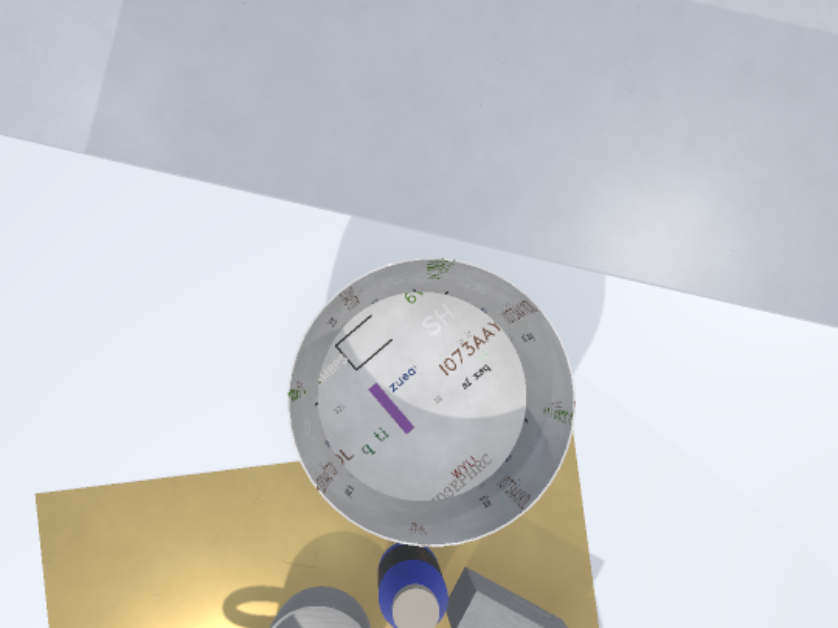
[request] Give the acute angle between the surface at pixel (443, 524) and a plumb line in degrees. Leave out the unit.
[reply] 5
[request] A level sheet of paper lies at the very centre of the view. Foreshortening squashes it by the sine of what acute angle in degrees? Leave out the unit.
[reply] 86
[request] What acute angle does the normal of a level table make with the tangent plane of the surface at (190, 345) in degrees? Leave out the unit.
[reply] 90
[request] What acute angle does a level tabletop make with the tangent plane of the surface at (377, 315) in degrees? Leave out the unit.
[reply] 0
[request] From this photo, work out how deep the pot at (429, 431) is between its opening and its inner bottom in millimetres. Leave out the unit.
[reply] 115
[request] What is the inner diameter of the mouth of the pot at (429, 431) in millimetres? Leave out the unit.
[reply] 184
